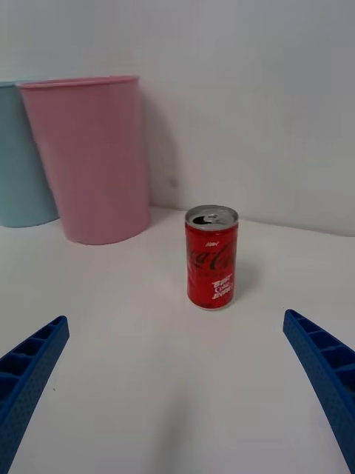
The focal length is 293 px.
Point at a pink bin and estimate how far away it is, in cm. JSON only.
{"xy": [93, 158], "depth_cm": 37.9}
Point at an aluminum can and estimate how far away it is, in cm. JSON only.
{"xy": [211, 257], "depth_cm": 27.8}
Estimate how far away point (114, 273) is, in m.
0.379
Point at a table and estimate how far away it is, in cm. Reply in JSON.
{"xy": [148, 386], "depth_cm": 24.2}
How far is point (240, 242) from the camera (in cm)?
42.9
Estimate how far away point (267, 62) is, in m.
0.372
